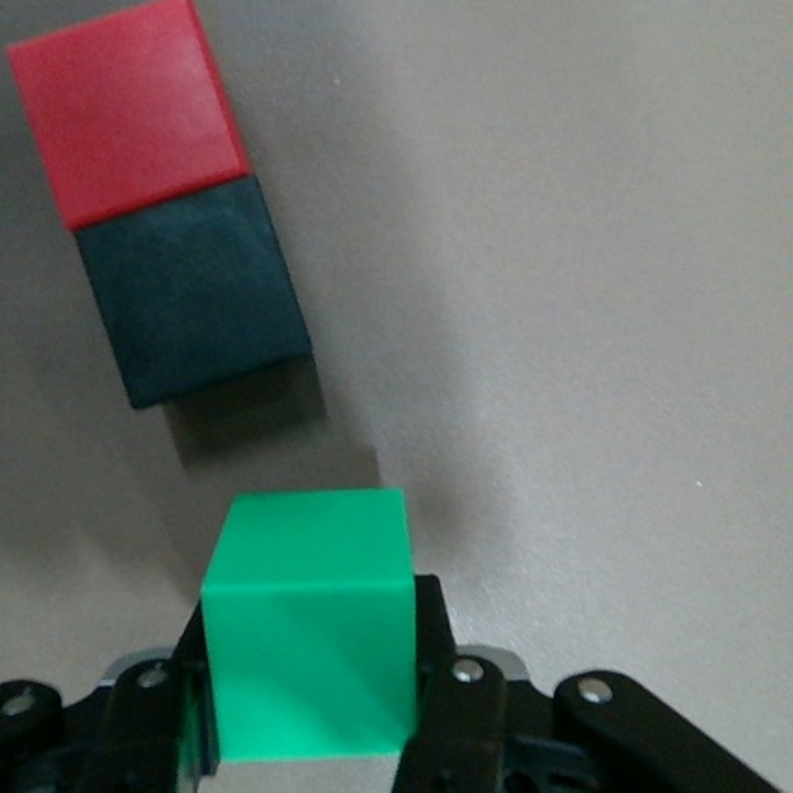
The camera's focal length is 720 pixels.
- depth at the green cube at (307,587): 120 millimeters.
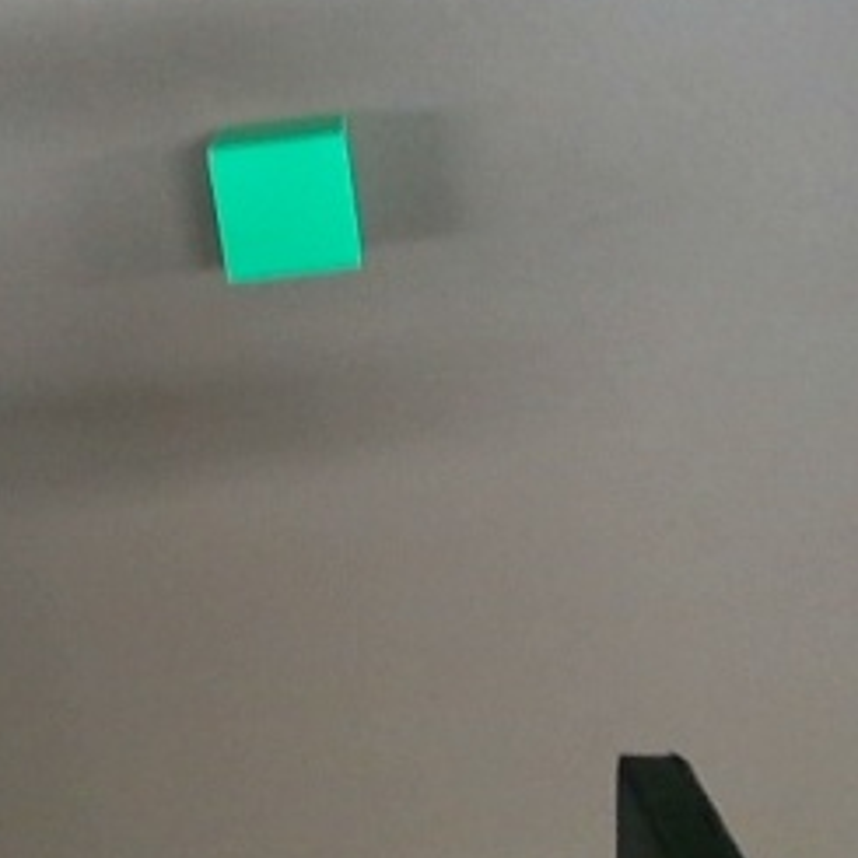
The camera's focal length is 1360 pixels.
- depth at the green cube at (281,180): 348 millimeters.
